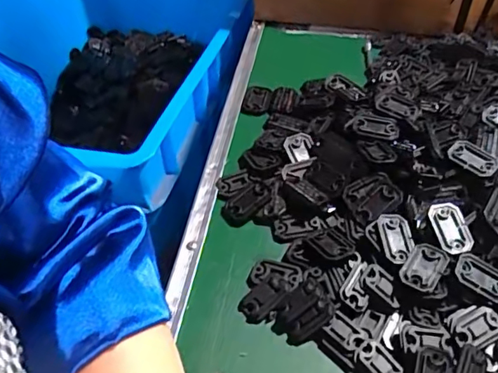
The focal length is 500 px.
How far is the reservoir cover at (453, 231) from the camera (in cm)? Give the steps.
Opposite edges: (440, 203), (461, 253)
Physical span ≈ 4.3 cm
Apparent span = sqrt((461 - 440)^2 + (253 - 203)^2) = 54 px
Distance = focal length * physical span / apparent span = 500 * 4.3 / 54 = 39.8 cm
